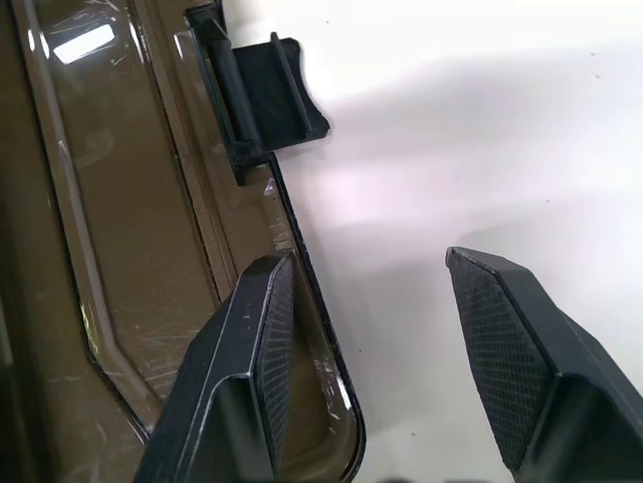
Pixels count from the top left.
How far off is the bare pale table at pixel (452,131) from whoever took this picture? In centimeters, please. 11.6 cm
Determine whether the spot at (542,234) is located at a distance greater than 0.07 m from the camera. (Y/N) Y
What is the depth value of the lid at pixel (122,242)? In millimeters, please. 102 mm
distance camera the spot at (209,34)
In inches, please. 4.3 in
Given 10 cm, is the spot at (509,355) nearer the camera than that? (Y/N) Y
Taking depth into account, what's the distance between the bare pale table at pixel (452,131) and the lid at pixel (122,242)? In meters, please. 0.097 m
